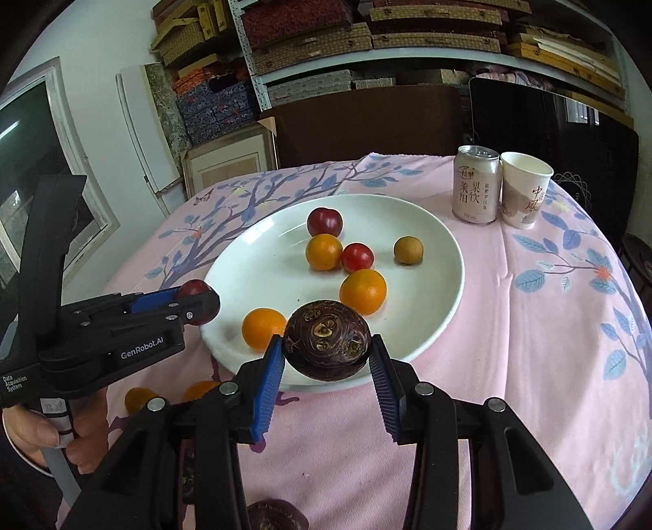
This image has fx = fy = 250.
the dark brown wrinkly round fruit breadth = 3.9 cm.
range the paper cup @ (524, 190) to the dark brown wrinkly round fruit @ (327, 338) = 28.1 cm.
farther of the pale drink can and the dark brown wrinkly round fruit = The pale drink can.
